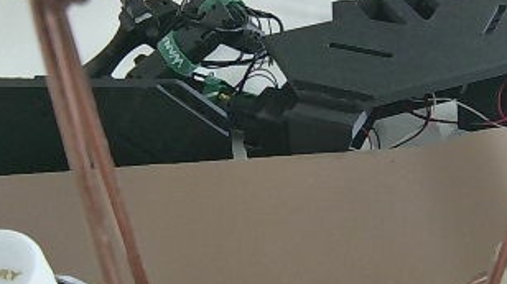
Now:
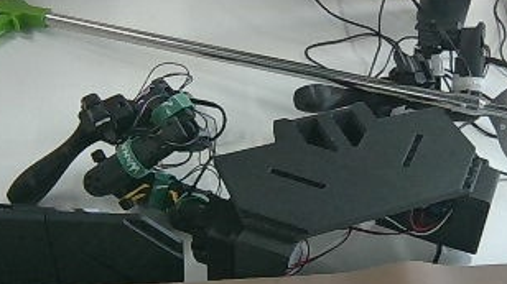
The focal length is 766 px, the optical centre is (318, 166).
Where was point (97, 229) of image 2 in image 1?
[128, 98]
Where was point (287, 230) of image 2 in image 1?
[349, 98]
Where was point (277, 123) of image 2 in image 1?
[336, 5]
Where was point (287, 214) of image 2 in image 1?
[348, 81]
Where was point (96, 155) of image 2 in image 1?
[138, 59]
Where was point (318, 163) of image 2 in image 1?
[384, 35]
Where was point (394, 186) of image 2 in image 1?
[474, 52]
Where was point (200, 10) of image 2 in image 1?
out of view
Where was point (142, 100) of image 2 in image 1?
out of view
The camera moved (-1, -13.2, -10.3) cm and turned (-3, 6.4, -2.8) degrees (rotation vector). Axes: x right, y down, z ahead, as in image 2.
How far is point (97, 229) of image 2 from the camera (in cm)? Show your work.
In image 1: (128, 98)
Lens distortion: small
Corrected for the turn = (128, 98) rotated by (3, -6.4, 2.8) degrees = (37, 42)
Disparity in y = 42 - 229 = -187 px
Pixels from centre = 42 - 166 = -124 px
Depth = (focal length * move down - pixels from centre * move ahead) / disparity = (766 * (-13.2) - (-124) * (-10.3)) / (-187) = (-10111.2 - 1277.2) / (-187) = -11388.4 / (-187) = 60.9 cm
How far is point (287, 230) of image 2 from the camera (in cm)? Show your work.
In image 1: (349, 98)
Lens distortion: small
Corrected for the turn = (349, 98) rotated by (3, -6.4, 2.8) degrees = (268, 57)
Disparity in y = 57 - 230 = -173 px
Pixels from centre = 57 - 166 = -109 px
Depth = (focal length * move down - pixels from centre * move ahead) / disparity = (766 * (-13.2) - (-109) * (-10.3)) / (-173) = (-10111.2 - 1122.7) / (-173) = -11233.9 / (-173) = 64.9 cm
